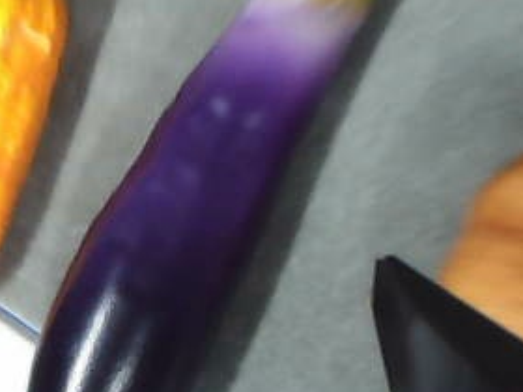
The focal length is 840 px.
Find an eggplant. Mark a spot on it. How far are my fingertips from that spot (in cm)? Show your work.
Where the fingertips would meet: pixel (167, 287), depth ≈ 12.3 cm
Eggplant: pixel (191, 198), depth ≈ 24.9 cm
Ahead = object depth - fingertip depth = 24.9 - 12.3 = 12.6 cm
Right of the fingertips ≈ 0.8 cm
Down from the fingertips ≈ 0.4 cm
Straight-line distance = √(ahead² + right² + down²) = √(12.6² + 0.8² + 0.4²) = 12.6 cm
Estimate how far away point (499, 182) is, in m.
0.204
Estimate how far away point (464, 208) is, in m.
0.247
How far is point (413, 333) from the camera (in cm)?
10.3
